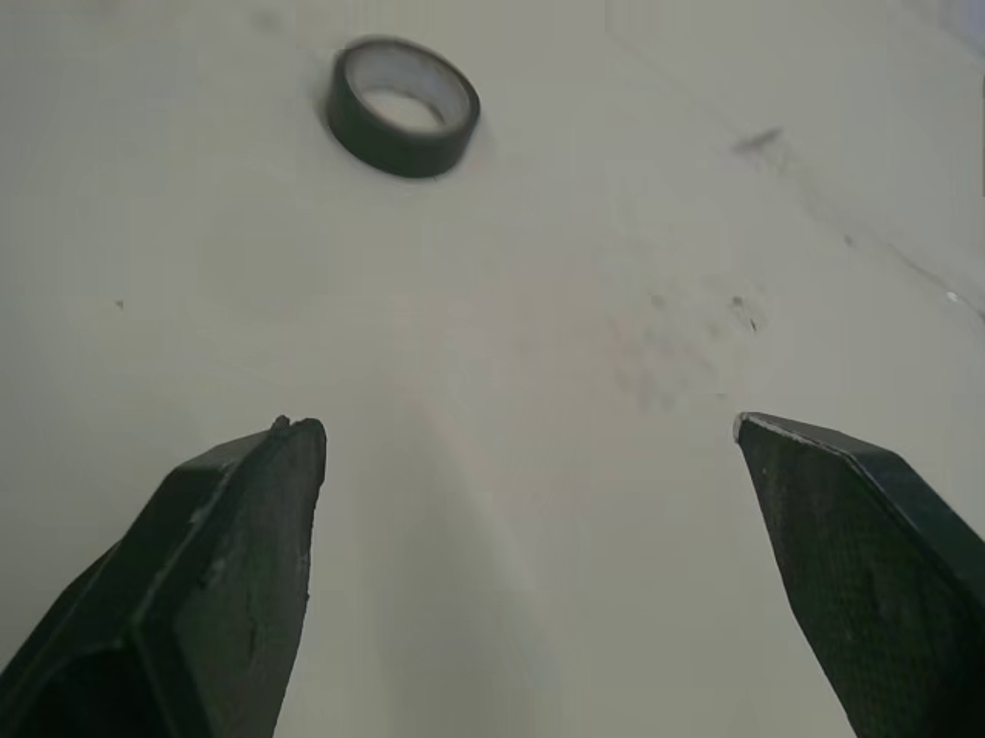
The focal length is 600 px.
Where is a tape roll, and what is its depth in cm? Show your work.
Location: (371, 65)
Opposite edges: (333, 81), (470, 136)
Size in pixels = √((470 − 333)² + (136 − 81)²) = 148 px
Physical size ≈ 4.6 cm
Distance = focal length × physical size ÷ size in pixels = 600 × 4.6 ÷ 148 = 18.6 cm
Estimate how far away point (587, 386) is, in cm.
17.8
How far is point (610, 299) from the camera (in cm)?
20.1
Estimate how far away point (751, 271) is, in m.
0.237
